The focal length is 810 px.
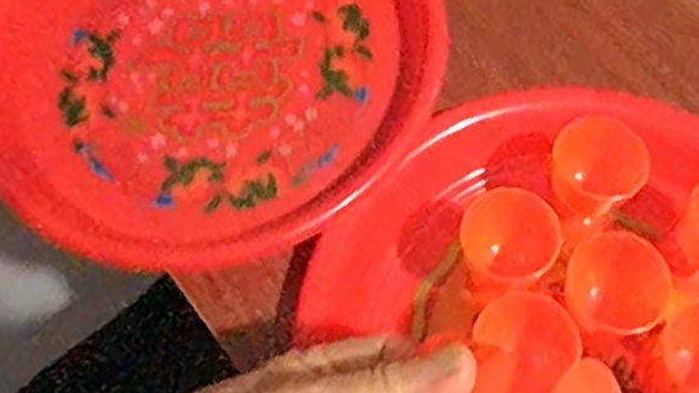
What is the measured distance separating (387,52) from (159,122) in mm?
132

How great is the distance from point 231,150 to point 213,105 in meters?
0.031

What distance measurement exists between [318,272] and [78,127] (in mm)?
162

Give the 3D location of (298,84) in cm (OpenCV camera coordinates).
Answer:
(-2.9, -6.4, 44.9)

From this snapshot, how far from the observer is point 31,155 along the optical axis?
0.429 metres

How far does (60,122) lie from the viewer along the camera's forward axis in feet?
1.463

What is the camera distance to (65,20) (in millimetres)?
468

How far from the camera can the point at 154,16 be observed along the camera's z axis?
18.55 inches

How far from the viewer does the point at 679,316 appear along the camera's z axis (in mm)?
373

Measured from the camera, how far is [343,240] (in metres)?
0.397

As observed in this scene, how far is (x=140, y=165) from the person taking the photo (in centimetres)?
43.6

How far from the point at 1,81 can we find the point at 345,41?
192 mm

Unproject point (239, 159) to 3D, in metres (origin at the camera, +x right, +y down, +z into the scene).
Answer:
(-0.059, -0.021, 0.434)

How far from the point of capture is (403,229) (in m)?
0.407

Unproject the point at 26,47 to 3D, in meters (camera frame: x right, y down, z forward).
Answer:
(-0.184, -0.086, 0.458)

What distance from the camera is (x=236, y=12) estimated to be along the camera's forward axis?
18.54 inches
